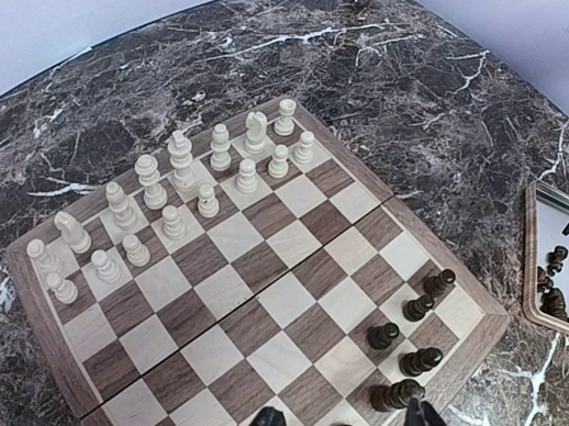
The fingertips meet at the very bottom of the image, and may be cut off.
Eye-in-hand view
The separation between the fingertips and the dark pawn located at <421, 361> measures 13.2 centimeters.
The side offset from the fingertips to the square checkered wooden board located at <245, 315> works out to 6.3 centimeters to the left.
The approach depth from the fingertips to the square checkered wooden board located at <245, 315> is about 12.6 centimeters.
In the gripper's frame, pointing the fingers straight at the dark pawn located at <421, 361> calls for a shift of 4.7 centimeters to the right and 7.6 centimeters down.
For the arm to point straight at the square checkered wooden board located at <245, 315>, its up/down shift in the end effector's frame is 6.3 centimeters down.
